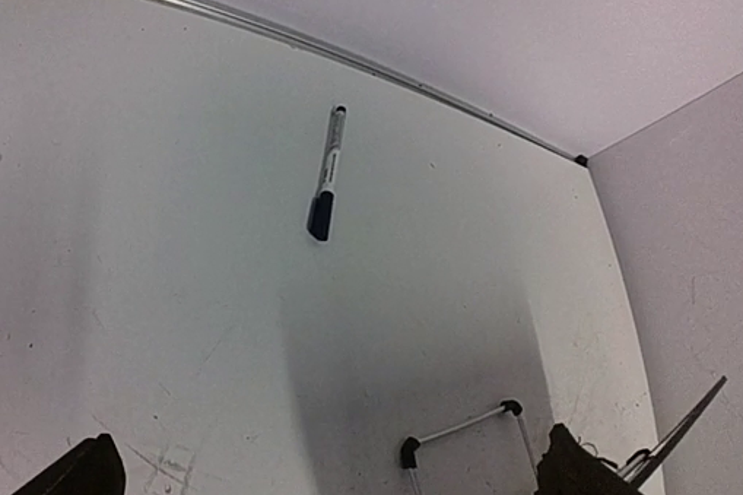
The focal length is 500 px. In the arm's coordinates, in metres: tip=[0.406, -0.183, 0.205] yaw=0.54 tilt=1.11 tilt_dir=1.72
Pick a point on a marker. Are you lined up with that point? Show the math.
Marker: at (320, 215)
Going straight down, the gripper lands at: (110, 461)
Error right in the image ≈ 0.129 m
Error up in the image ≈ 0.198 m
Image right, in the arm's axes = (cos(yaw), sin(yaw)) = (cos(0.54), sin(0.54)) = (0.858, 0.514)
Image up, in the arm's axes = (-sin(yaw), cos(yaw)) = (-0.514, 0.858)
Move = error right × image right + error up × image up = 0.129 × (0.858, 0.514) + 0.198 × (-0.514, 0.858) = (0.009, 0.236) m
Goal = tip + move = (0.406, -0.183) + (0.009, 0.236) = (0.415, 0.053) m
Distance to move = √(0.009² + 0.236²) = 0.236 m
Lined up (within 0.02 m)? 0.236 ≥ 0.02, so no
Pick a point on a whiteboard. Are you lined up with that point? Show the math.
Whiteboard: at (99, 159)
Going straight down, the gripper lands at: (110, 461)
Error right in the image ≈ -0.042 m
Error up in the image ≈ 0.185 m
Image right, in the arm's axes = (cos(yaw), sin(yaw)) = (cos(0.54), sin(0.54)) = (0.858, 0.514)
Image up, in the arm's axes = (-sin(yaw), cos(yaw)) = (-0.514, 0.858)
Move = error right × image right + error up × image up = -0.042 × (0.858, 0.514) + 0.185 × (-0.514, 0.858) = (-0.131, 0.137) m
Goal = tip + move = (0.406, -0.183) + (-0.131, 0.137) = (0.275, -0.046) m
Distance to move = √((-0.131)² + 0.137²) = 0.190 m
Lined up (within 0.02 m)? 0.190 ≥ 0.02, so no
